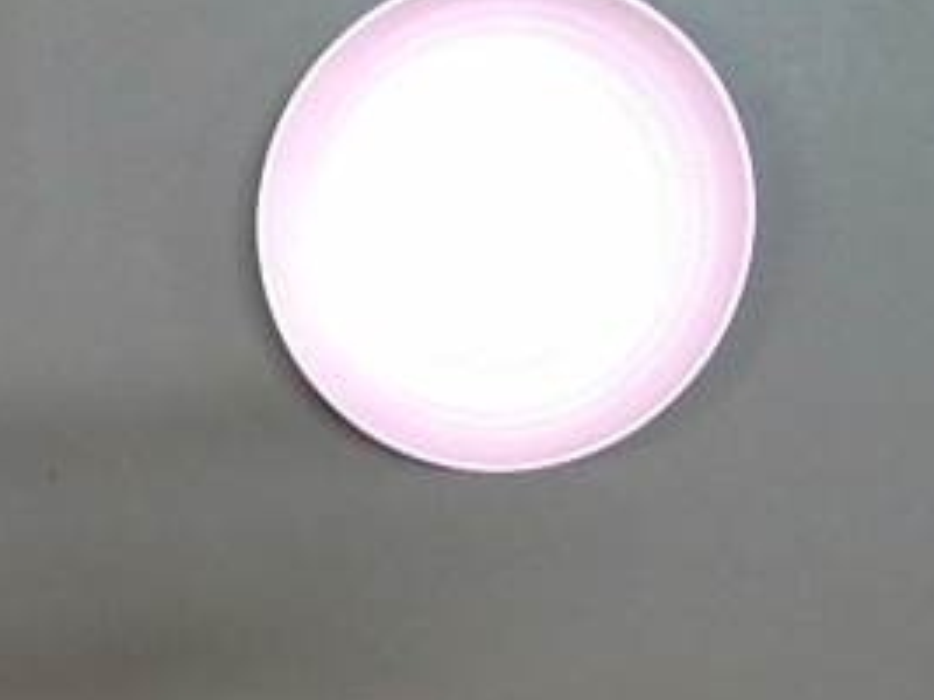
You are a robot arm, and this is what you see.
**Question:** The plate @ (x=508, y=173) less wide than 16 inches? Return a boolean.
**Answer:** true

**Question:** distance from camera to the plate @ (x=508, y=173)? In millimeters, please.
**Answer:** 548

